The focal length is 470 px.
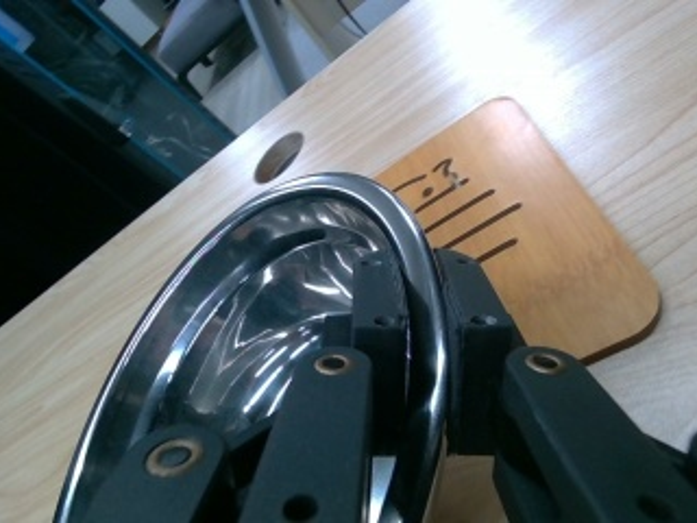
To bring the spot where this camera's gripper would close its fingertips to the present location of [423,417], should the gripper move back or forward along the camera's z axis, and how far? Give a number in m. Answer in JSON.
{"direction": "back", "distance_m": 0.033}

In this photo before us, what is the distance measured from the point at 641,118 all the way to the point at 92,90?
1696 mm

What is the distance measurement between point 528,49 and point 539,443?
232 millimetres

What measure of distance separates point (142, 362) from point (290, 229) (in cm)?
7.7

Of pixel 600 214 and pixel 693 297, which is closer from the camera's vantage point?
pixel 693 297

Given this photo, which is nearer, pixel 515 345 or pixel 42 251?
pixel 515 345

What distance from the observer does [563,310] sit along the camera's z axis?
148mm

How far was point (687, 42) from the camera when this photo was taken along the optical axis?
6.98 inches

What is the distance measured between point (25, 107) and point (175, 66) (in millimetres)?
2072

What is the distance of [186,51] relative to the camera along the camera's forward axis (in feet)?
9.802

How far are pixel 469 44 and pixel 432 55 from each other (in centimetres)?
2.8

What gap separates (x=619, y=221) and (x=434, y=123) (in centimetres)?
12.5

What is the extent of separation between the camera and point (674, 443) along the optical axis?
0.373ft

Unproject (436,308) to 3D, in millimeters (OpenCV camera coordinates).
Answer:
(17, 9, 88)

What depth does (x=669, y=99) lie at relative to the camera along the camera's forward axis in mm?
168

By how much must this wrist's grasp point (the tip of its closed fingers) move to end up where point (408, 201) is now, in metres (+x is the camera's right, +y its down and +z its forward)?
(0.014, -0.037, 0.116)

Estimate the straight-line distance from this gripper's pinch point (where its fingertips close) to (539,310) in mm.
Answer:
64

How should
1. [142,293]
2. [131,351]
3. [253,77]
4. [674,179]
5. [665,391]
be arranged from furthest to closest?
[253,77], [142,293], [131,351], [674,179], [665,391]

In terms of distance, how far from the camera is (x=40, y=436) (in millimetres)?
353

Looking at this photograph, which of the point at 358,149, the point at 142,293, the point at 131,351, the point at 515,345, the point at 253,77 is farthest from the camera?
the point at 253,77

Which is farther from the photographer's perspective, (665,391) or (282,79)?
(282,79)

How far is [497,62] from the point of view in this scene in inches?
9.79

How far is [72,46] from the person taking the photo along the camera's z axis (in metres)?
1.539

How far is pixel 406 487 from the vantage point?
0.241 ft

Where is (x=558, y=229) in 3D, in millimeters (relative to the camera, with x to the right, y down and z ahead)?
(75, -11, 164)

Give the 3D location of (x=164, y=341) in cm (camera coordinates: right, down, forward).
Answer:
(-7.2, 3.1, 19.0)

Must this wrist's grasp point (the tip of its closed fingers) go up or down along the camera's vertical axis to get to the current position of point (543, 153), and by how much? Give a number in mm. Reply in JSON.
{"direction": "up", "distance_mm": 52}
